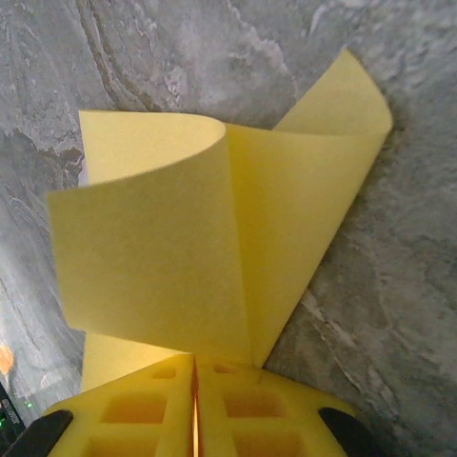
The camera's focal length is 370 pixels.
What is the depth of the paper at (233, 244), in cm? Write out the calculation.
Physical span ~ 5.1 cm
Endpoints: (205, 117), (261, 364)
Apparent span = sqrt((261 - 205)**2 + (364 - 117)**2) = 253 px
Distance from the camera = focal length * physical span / apparent span = 370 * 5.1 / 253 = 7.5 cm
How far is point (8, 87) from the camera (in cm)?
15.1
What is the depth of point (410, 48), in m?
0.044
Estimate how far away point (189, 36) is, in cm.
7.0
